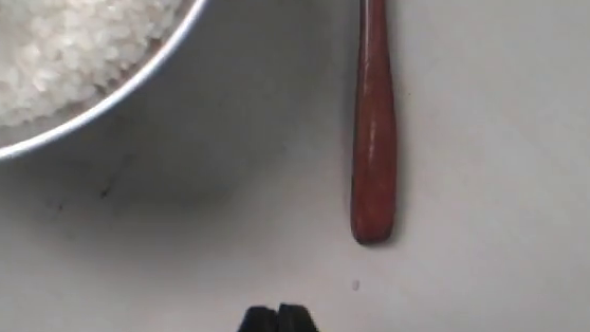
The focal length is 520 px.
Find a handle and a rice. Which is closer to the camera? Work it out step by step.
Handle: at (374, 151), depth ≈ 18.1 cm
Rice: at (34, 40), depth ≈ 12.9 cm
Compare the depths: 12.9 < 18.1
Closer to the camera: rice
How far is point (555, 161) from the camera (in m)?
0.201
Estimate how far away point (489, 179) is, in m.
0.197
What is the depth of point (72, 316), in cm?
17.6
